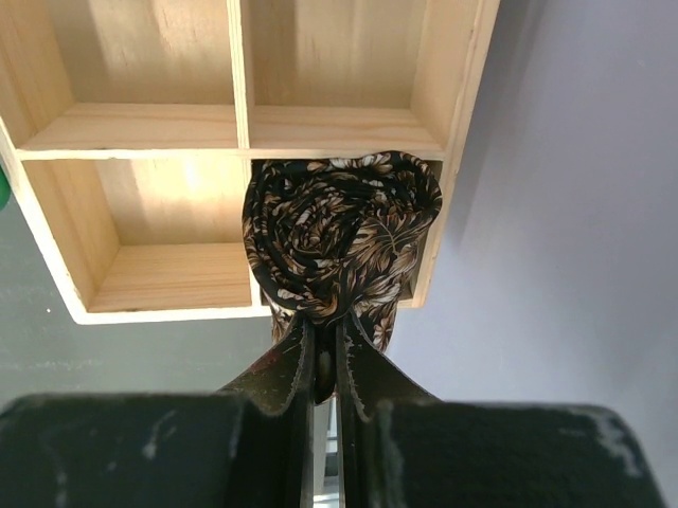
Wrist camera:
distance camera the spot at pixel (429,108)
0.168 meters
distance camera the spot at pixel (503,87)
0.172 meters
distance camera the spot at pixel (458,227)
0.219 meters
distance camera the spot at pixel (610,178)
0.123 meters
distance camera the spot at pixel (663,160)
0.107 meters
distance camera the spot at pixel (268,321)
0.269 meters
